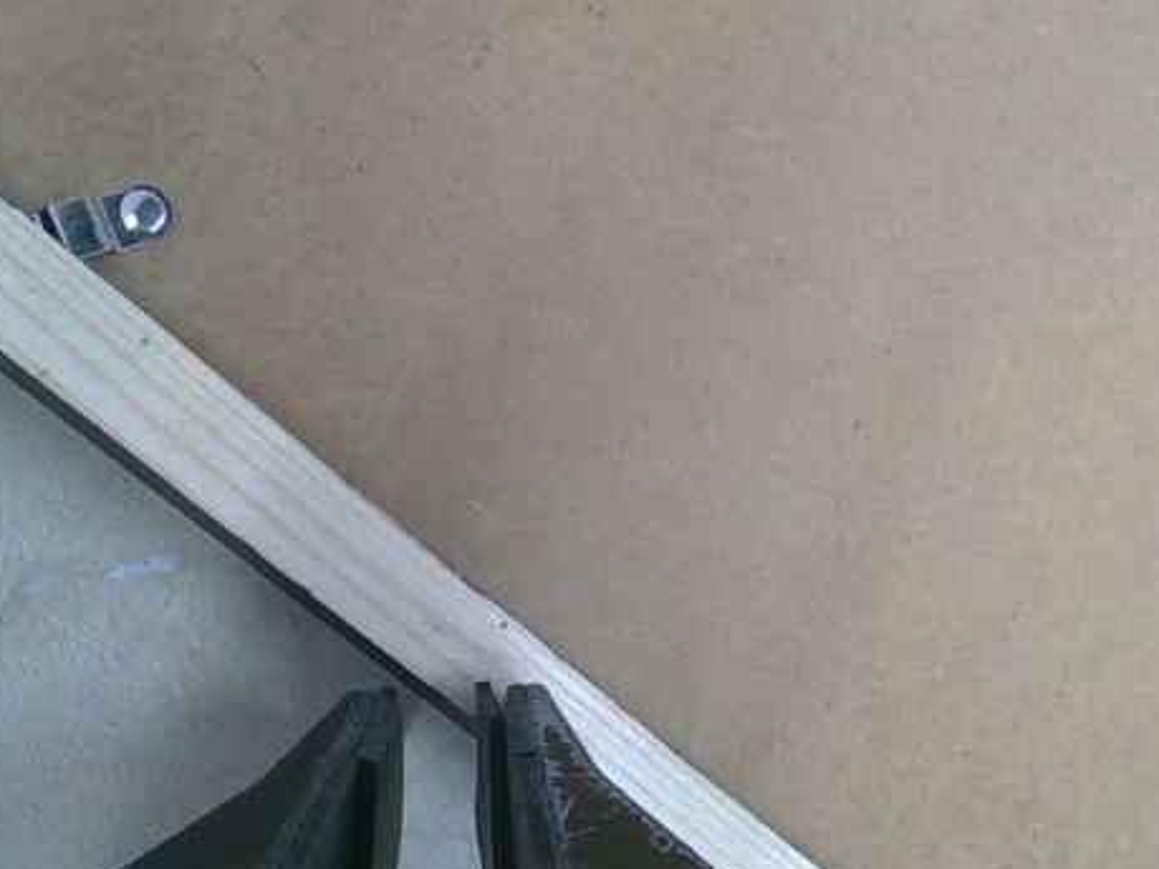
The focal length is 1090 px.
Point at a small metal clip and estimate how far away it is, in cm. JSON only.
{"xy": [97, 223], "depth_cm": 14.1}
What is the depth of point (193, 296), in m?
0.147
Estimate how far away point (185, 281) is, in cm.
14.7
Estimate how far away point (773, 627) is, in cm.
18.1
